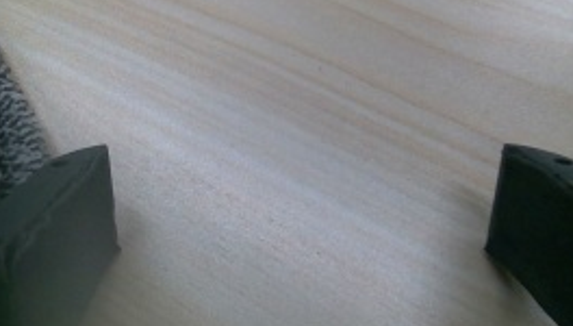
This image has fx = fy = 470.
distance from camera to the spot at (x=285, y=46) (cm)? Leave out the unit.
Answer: 12.5
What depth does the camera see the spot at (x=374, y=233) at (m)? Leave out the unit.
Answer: 0.105
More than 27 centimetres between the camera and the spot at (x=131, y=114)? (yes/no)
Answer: No
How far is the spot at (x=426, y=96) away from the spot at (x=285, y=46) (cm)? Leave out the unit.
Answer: 3.8
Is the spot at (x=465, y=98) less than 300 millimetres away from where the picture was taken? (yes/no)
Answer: Yes
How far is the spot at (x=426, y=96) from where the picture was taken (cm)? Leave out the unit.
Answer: 12.0
